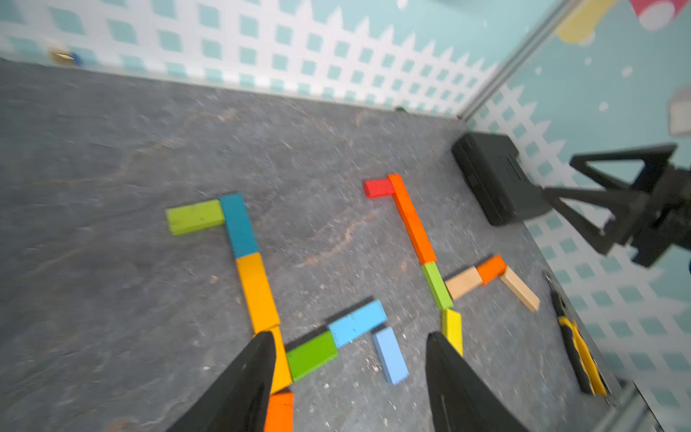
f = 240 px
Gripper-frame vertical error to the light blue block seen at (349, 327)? 192 mm down
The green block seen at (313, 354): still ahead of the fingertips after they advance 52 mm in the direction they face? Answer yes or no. yes
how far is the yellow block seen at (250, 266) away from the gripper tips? 252 mm
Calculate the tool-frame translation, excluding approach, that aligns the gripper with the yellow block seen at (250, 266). 127 mm left / 115 mm down
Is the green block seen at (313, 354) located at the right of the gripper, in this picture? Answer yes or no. no
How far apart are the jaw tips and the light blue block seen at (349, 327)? 251 mm
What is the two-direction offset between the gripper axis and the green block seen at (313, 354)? 43 mm left / 193 mm down
